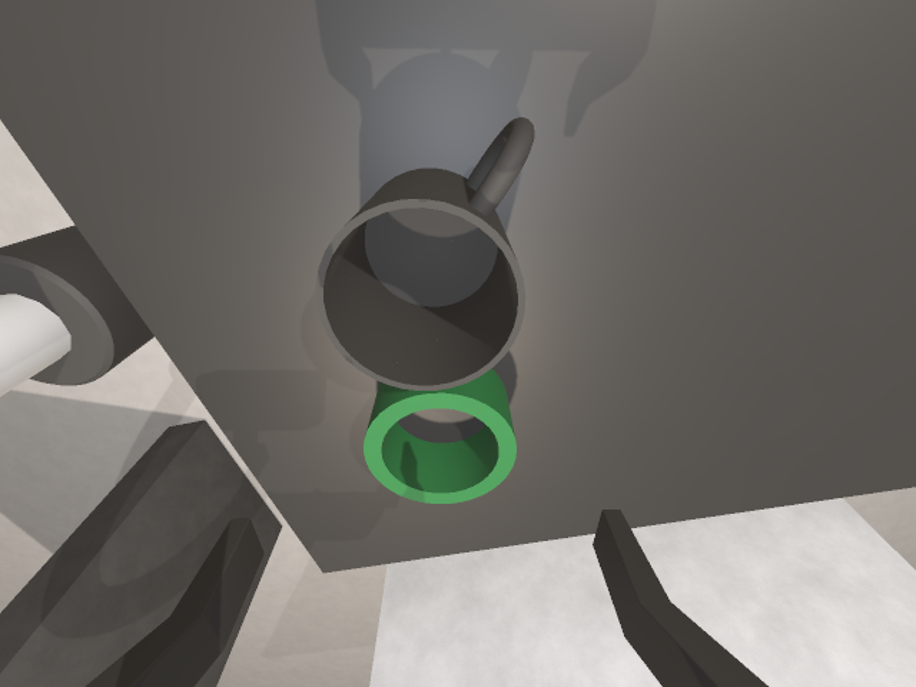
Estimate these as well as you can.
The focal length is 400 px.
How far is the roll of tape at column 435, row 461 in front of your fingers, counting only the gripper's forward direction (cm)? Tell me briefly.

About 14.9 cm.

Looking at this wrist-camera photo, should the end effector go up or down to be pointed right at the mug? Answer in a sentence.

The gripper should go up.

What is the distance between the camera and the mug (cm)? Tell me briefly.

Looks like 24.0 cm.

Still short of the point at column 694, row 321 after the jaws advance 40 cm straight ahead? Reply YES or NO.

NO

how far the point at column 252, row 172 from gripper fingers
Report lengths in cm. Answer in a sentence.

I estimate 20.7 cm.

How far back from the lens is the point at column 689, row 420 (cm)? Answer in a sentence.

It's 30.6 cm away.

